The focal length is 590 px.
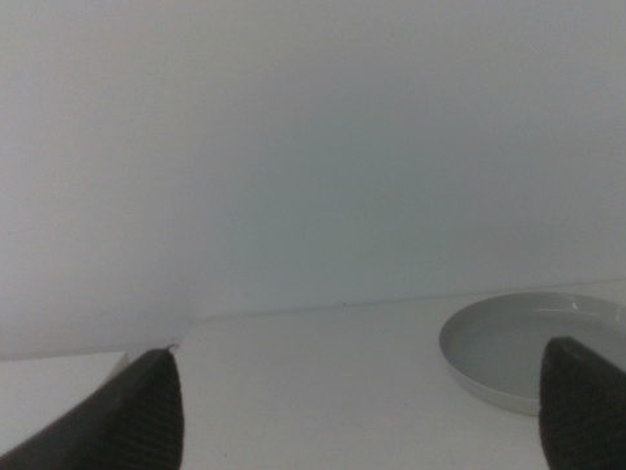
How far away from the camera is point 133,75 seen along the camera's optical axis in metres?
0.592

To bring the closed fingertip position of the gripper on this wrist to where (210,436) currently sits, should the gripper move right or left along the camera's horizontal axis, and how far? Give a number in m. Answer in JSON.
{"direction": "left", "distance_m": 0.090}

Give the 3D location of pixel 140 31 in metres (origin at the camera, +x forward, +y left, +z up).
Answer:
(0.579, 0.164, 0.194)

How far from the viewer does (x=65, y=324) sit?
0.691 m

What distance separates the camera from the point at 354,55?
57.3cm

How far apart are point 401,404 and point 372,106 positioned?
289mm

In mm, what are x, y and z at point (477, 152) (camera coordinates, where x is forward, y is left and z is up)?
(597, -169, 85)

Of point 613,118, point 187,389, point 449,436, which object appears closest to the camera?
point 449,436

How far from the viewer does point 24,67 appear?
0.596 metres

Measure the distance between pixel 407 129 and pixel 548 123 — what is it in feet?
0.464

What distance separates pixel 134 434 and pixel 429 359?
1.500 ft

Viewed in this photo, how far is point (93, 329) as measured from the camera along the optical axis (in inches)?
27.26

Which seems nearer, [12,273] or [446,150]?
[446,150]

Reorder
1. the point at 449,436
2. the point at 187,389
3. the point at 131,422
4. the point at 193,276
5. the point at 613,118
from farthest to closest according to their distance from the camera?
the point at 193,276
the point at 613,118
the point at 187,389
the point at 449,436
the point at 131,422

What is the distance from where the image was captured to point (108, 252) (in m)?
0.659

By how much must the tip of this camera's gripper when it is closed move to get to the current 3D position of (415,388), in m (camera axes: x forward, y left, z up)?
(0.369, -0.074, -0.099)

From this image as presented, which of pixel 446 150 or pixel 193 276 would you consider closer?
pixel 446 150

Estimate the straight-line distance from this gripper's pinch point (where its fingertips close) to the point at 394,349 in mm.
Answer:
448

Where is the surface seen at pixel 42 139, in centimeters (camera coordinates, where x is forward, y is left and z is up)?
(61.9, 27.3, 9.7)

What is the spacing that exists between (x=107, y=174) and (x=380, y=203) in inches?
11.21

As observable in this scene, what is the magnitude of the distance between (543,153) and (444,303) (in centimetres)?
18.7

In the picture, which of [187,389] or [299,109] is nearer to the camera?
[187,389]

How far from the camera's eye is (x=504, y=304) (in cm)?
57.5

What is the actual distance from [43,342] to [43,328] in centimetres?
1.9

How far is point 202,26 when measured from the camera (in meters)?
0.573

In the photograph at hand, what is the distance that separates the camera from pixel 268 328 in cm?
63.9

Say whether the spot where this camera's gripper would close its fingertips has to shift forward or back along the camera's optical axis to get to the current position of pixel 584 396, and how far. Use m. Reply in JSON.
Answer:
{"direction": "back", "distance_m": 0.022}
